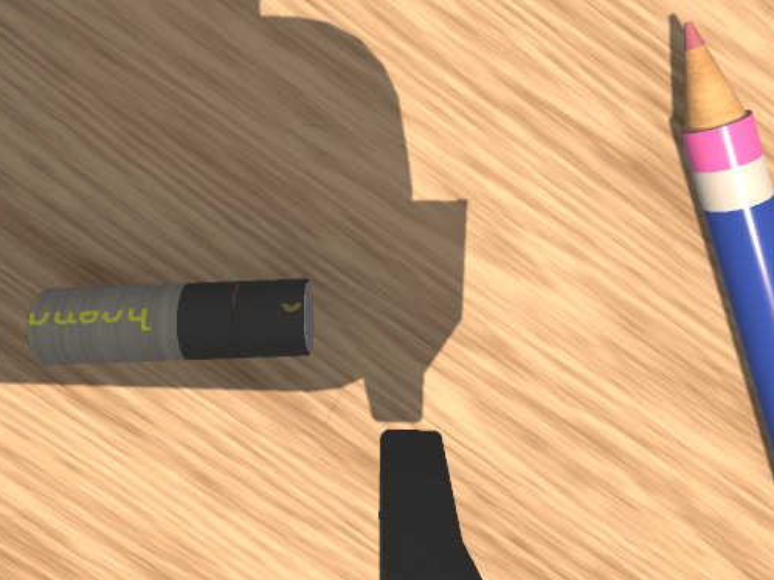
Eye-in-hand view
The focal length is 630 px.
Find the offset of the marker from the fingertip point, expressed in the gripper frame. Answer in a sentence.
Answer: My fingers reach the marker once I move 10.6 cm right, 3.7 cm up and 1.0 cm forward.
Along the gripper's forward direction, how far do the fingertips have left to the battery? Answer in a sentence.
Answer: The approach depth from the fingertips to the battery is about 0.8 cm.
Robot self-check: advance 1 cm in gripper direction; still short of the surface at (430, 281)? Yes or no?
Answer: Yes
